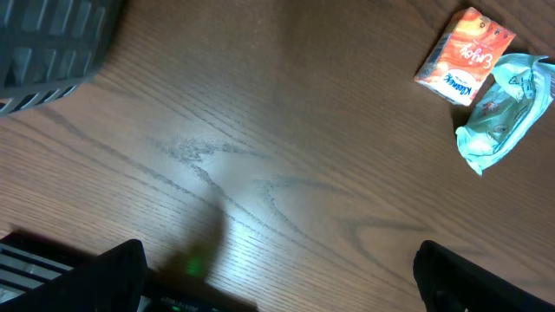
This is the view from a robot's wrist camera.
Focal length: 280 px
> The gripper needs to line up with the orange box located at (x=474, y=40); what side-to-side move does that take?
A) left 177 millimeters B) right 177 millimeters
B
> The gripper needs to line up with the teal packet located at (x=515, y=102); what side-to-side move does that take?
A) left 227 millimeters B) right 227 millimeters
B
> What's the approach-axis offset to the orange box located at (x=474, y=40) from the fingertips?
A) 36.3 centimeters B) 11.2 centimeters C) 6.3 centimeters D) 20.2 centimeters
D
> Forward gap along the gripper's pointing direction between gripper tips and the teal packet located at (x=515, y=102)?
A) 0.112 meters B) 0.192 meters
B
